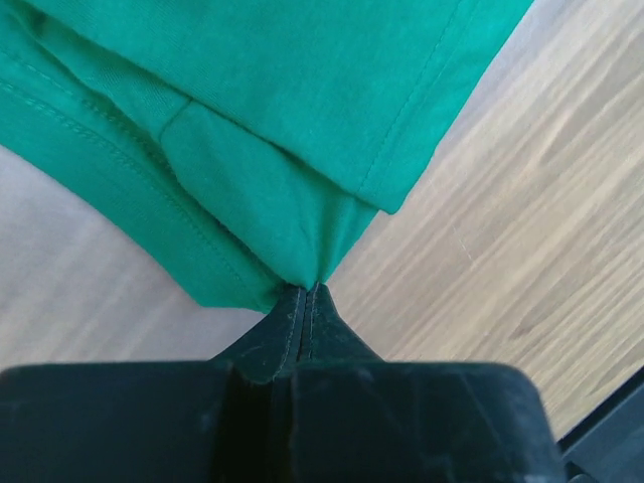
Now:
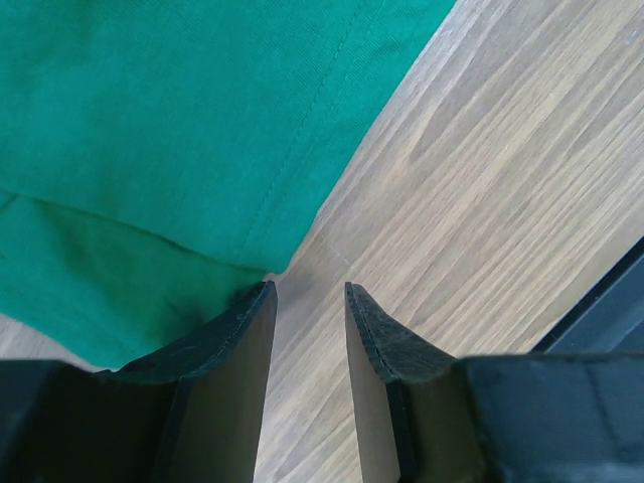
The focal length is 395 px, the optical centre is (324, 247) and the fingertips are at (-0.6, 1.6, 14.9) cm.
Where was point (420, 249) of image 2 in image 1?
[537, 253]
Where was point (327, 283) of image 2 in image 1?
[450, 276]
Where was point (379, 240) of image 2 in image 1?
[502, 239]
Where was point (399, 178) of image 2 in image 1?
[529, 178]
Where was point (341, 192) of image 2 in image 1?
[476, 187]
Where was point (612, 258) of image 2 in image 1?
out of view
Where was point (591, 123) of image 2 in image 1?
out of view
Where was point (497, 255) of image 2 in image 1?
[606, 269]
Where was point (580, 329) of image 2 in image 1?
out of view
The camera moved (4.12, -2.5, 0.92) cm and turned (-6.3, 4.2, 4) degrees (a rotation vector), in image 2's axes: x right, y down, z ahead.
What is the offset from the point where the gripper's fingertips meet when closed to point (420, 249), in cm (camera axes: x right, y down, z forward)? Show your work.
Same point in image 1: (537, 253)
Lens distortion: small
Corrected for the turn = (537, 253) rotated by (6.3, -4.2, -4) degrees = (501, 197)
Disparity in x = 501 − 420 = 81 px
Pixels from centre = 501 − 324 = 177 px
Depth = (focal length × move right − pixels from centre × move ahead) ÷ disparity = (395 × 4.12 − 177 × 0.92) ÷ 81 = (1627.4 − 162.84) ÷ 81 = 1464.56 ÷ 81 = 18.1 cm
Right of the camera = (x − centre x) × depth ÷ focal length = (420 − 324) × 18.1 ÷ 395 = 4.4 cm
Down from the camera = (y − centre y) × depth ÷ focal length = (249 − 247) × 18.1 ÷ 395 = 0.1 cm
From the fingertips = (right, down, depth) − fingertips = (4.4, 0.1, 18.1) − (-0.6, 1.6, 14.9) = (5.0, -1.5, 3.2) cm
Would closing now pinch that exact spot? no
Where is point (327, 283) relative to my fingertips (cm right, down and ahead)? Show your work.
Same point in image 1: (450, 276)
Lens distortion: small
Corrected for the turn = (450, 276) rotated by (6.3, -4.2, -4) degrees = (419, 225)
Disparity in x = 419 − 327 = 92 px
Pixels from centre = 419 − 324 = 95 px
Depth = (focal length × move right − pixels from centre × move ahead) ÷ disparity = (395 × 4.12 − 95 × 0.92) ÷ 92 = (1627.4 − 87.4) ÷ 92 = 1540 ÷ 92 = 16.7 cm
Right of the camera = (x − centre x) × depth ÷ focal length = (327 − 324) × 16.7 ÷ 395 = 0.1 cm
Down from the camera = (y − centre y) × depth ÷ focal length = (283 − 247) × 16.7 ÷ 395 = 1.5 cm
From the fingertips = (right, down, depth) − fingertips = (0.1, 1.5, 16.7) − (-0.6, 1.6, 14.9) = (0.7, -0.1, 1.8) cm
Would closing now pinch that exact spot? maybe
